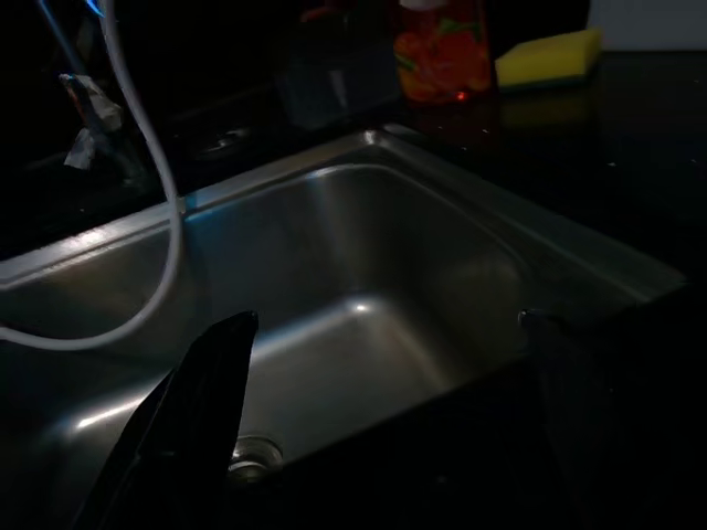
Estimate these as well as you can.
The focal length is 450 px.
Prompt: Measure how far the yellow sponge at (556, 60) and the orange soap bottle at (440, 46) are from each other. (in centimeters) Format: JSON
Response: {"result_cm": 9.7}

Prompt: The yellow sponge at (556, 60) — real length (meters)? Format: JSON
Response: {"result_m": 0.086}

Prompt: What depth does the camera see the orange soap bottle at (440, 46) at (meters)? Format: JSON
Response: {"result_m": 0.392}

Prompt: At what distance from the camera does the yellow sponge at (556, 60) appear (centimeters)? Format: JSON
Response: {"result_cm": 36.7}

